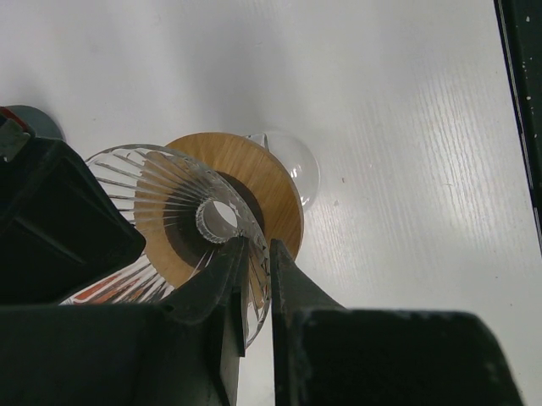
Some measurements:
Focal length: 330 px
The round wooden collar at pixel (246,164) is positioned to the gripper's left.
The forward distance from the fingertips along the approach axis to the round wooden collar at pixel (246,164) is 3.9 cm.
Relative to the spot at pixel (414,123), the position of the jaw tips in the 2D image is lower.
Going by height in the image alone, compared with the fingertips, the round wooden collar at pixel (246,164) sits higher.
